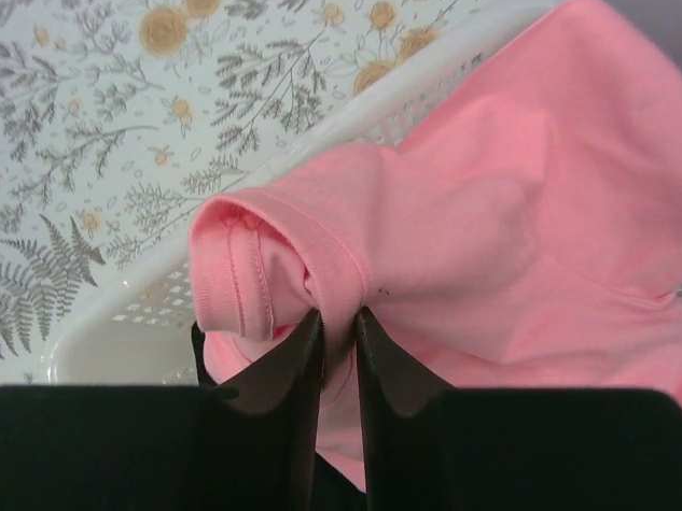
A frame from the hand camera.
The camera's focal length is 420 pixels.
Please identify which of point (559, 204) and point (319, 24) is nearest the camera.
Point (559, 204).
Check: point (634, 293) nearer than 10 centimeters to camera? Return a boolean.
False
What's the depth to point (351, 239)?
14.0 centimeters.
If I'm looking through this camera, how far away is point (574, 474)?
2.9 centimeters.
What distance separates point (478, 91) from point (81, 334)?
24.7 centimeters.
Judging from the image, how far is point (351, 239) from point (559, 204)?
13.4 centimeters.
Is it more than 50 centimeters from the camera to point (81, 334)? Return a boolean.
False
distance camera point (478, 91)
21.8 centimeters.
